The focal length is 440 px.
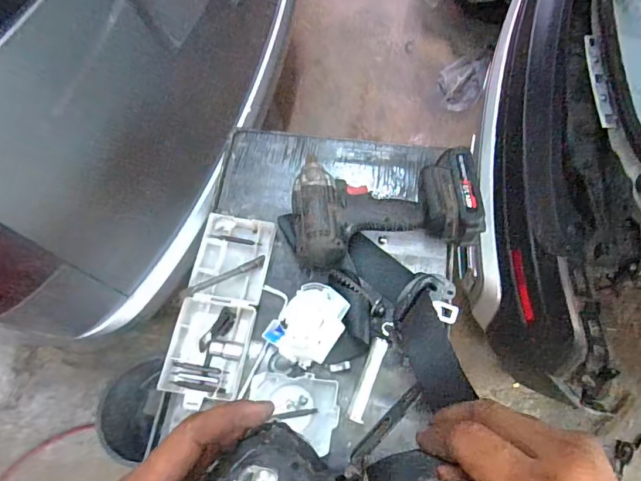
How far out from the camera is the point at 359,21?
1.98 m

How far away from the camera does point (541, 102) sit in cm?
101.0

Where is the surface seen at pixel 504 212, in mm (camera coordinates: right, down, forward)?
(460, -71, 1064)

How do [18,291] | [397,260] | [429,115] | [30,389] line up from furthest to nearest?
[429,115] → [30,389] → [18,291] → [397,260]

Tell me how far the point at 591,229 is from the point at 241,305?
81.1cm

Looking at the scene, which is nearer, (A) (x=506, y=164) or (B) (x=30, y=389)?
(A) (x=506, y=164)

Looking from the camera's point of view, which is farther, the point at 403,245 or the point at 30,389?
the point at 30,389

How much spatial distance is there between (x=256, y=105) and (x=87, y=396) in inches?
40.37

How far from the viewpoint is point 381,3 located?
205.3 cm

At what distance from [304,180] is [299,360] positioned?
21.9 cm

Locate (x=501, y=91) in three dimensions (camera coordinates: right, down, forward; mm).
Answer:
(491, -404, 1148)

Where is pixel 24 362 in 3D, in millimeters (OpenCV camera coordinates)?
(-871, 363, 1439)

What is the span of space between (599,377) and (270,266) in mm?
826

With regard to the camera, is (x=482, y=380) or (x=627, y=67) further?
(x=482, y=380)

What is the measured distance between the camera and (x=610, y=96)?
85.5 centimetres

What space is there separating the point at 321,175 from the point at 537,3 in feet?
3.10

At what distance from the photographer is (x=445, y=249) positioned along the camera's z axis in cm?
56.6

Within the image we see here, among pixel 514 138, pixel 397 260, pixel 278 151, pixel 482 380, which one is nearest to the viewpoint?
pixel 397 260

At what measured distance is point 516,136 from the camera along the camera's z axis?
1050 millimetres

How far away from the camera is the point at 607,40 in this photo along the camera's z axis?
2.938 feet

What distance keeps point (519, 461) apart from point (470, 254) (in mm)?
981

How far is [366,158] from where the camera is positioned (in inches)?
24.84

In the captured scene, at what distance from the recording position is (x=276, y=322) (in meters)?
0.53
